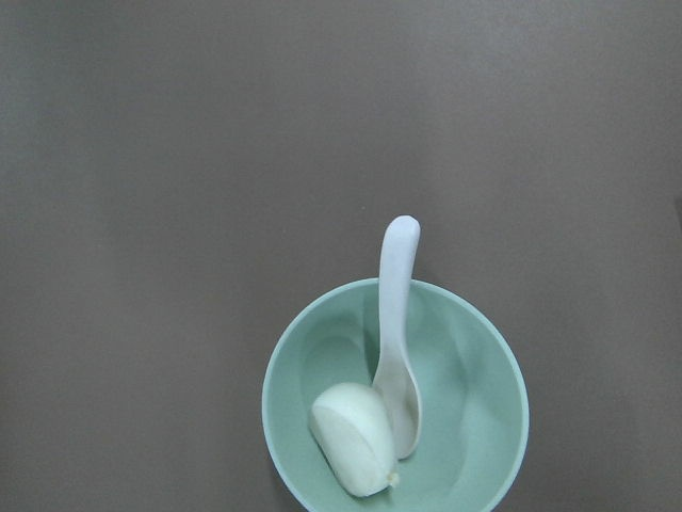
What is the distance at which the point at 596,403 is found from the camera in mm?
285

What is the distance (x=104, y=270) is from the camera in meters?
0.340

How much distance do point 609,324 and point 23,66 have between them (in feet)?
1.425

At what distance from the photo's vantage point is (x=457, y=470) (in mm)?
271

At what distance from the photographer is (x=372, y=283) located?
255mm

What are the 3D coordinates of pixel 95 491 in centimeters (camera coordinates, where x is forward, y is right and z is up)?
(33.2, -16.7, -16.0)

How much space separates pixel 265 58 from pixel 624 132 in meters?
0.230

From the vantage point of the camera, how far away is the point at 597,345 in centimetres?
28.7

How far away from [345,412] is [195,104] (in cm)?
22.5

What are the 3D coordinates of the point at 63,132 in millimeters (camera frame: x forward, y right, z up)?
(352, -199, 87)

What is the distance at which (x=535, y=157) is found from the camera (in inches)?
11.76

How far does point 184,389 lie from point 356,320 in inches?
5.04

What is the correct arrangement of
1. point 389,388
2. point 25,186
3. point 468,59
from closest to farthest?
1. point 389,388
2. point 468,59
3. point 25,186

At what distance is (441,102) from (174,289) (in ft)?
0.698

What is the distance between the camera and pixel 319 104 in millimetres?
322

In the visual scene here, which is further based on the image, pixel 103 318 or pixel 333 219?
pixel 103 318

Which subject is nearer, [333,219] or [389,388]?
[389,388]

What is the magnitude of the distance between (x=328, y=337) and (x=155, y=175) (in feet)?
0.543

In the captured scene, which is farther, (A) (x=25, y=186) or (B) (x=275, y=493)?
(A) (x=25, y=186)

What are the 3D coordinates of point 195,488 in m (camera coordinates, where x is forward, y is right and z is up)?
(0.321, -0.096, -0.152)

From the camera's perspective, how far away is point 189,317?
32.8 cm

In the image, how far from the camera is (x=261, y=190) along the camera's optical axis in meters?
0.325

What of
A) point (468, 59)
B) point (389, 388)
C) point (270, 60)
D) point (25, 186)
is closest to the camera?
point (389, 388)
